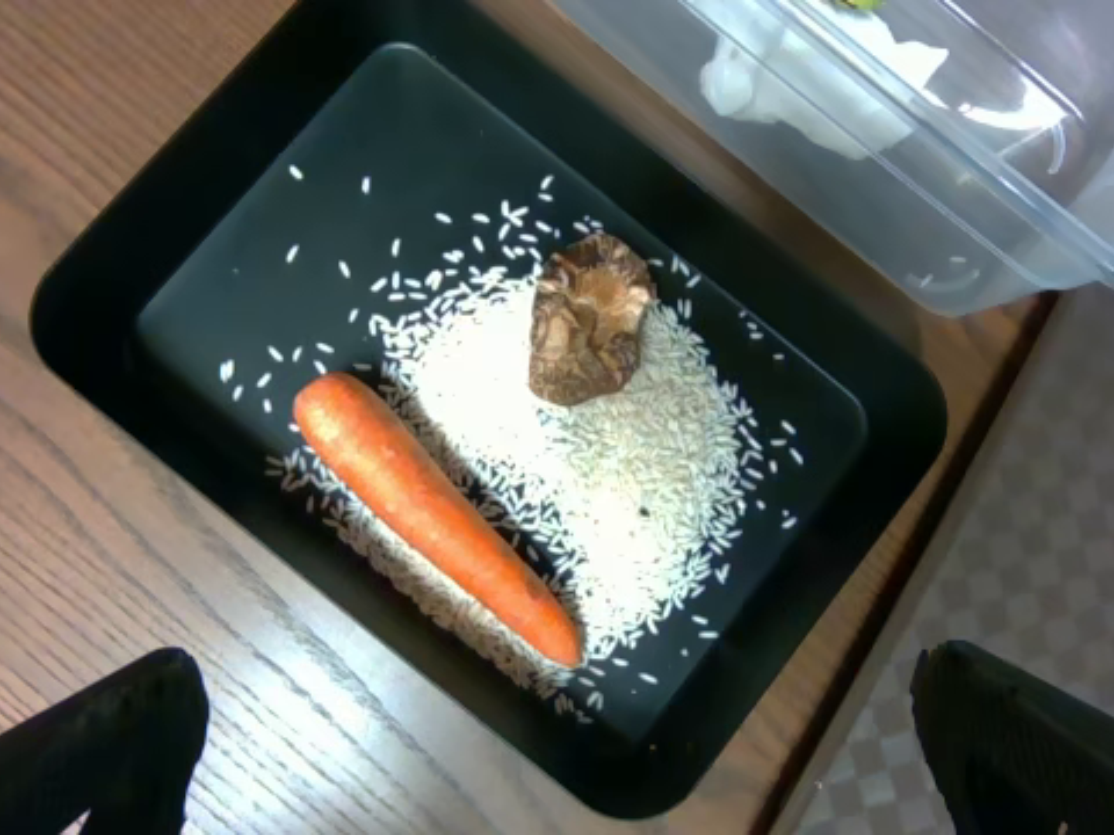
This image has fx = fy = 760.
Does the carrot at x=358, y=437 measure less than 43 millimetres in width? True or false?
true
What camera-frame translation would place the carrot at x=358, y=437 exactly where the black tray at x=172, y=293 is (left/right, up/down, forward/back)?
left by 79 millimetres / up by 54 millimetres / forward by 31 millimetres
